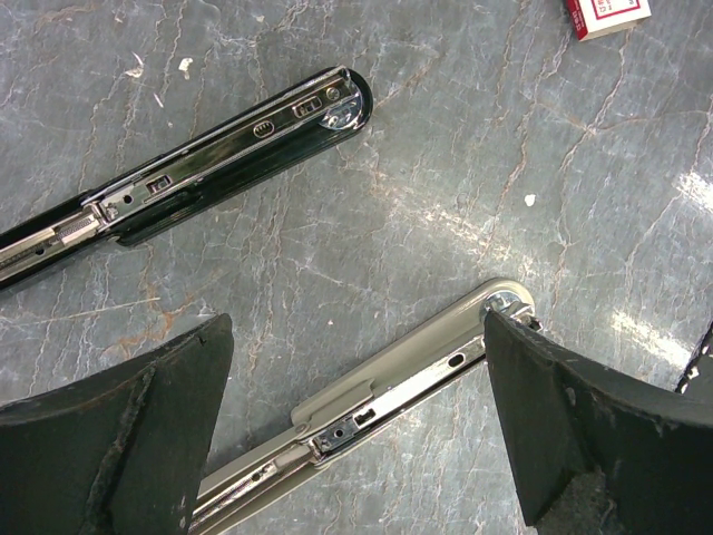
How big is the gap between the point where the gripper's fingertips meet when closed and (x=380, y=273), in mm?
100

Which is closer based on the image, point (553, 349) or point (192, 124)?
point (553, 349)

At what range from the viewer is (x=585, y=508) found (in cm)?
8.2

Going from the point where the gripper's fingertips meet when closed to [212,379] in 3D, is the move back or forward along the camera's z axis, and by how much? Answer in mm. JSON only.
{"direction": "back", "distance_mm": 20}

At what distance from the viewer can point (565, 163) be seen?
25.8cm

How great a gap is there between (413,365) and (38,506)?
7.44 inches

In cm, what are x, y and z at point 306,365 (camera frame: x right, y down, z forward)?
(-3.2, 5.4, 24.5)

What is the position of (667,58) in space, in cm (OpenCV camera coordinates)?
(18.4, -12.7, 26.2)

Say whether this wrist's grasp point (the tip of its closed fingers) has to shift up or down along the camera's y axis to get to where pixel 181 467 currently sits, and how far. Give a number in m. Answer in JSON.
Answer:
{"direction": "down", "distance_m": 0.030}

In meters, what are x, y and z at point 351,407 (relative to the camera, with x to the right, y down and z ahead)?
(-0.006, 0.070, 0.222)

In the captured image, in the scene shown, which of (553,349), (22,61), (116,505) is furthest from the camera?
(22,61)

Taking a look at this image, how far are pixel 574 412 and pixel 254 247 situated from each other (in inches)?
7.30

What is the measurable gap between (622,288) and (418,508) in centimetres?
18.4

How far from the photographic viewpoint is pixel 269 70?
0.231m

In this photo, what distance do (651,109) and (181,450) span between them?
304 mm

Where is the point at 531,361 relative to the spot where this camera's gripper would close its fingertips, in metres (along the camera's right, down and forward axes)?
(0.044, 0.003, -0.043)

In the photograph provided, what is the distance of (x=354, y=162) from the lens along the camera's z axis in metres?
0.240

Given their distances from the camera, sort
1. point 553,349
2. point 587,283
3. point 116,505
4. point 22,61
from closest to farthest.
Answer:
point 116,505
point 553,349
point 22,61
point 587,283

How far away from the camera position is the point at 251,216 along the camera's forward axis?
23.5cm

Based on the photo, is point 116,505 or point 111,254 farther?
point 111,254

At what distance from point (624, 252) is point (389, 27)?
0.634ft

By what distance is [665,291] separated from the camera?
273 mm

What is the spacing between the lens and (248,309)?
238 mm

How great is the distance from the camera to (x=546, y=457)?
9.9cm

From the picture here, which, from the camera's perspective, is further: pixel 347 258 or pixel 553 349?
pixel 347 258

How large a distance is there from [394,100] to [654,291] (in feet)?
0.655

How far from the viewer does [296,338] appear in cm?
24.3
